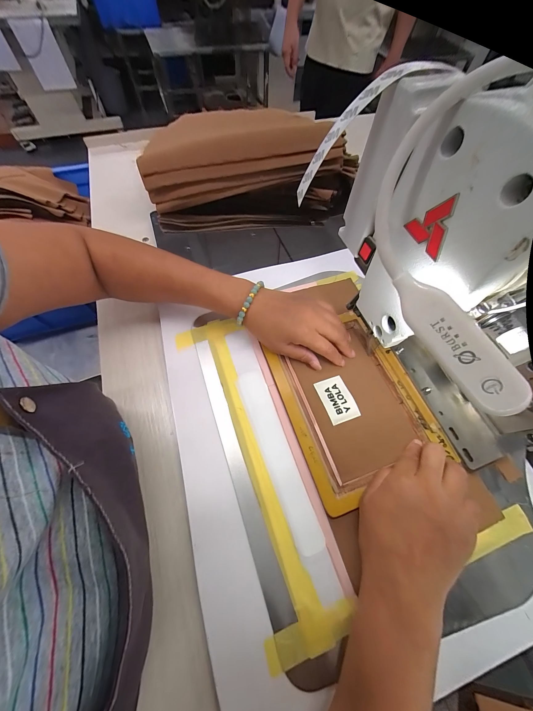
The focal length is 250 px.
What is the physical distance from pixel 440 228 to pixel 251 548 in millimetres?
324

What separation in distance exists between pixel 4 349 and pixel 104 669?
0.226 m

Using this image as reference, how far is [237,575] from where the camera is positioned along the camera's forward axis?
24.6cm

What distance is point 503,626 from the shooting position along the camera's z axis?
0.231m

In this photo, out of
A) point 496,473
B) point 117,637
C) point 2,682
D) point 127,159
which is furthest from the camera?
point 127,159

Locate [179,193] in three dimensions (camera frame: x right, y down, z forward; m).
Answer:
(-0.157, -0.293, 0.447)

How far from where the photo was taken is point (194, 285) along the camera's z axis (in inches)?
11.88

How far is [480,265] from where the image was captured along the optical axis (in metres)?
0.146

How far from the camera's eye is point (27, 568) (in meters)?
0.148

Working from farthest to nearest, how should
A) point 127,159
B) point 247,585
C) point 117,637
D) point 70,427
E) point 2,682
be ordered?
point 127,159
point 247,585
point 70,427
point 117,637
point 2,682

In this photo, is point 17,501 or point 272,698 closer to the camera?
point 17,501

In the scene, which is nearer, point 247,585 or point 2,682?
point 2,682

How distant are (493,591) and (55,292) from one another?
1.745 ft

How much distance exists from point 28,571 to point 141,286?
270 mm

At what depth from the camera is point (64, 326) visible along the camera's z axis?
0.647 m

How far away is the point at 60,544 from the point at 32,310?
0.722ft

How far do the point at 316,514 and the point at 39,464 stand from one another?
0.246m

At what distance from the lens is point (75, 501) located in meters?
0.177

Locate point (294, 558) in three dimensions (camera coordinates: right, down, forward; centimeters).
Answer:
(2.8, 20.3, 24.6)

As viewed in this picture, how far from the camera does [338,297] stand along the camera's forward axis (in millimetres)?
393

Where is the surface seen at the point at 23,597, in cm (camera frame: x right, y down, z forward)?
(-13.6, 13.5, 13.8)

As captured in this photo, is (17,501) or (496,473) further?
(496,473)

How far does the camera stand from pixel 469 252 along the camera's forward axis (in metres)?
0.149
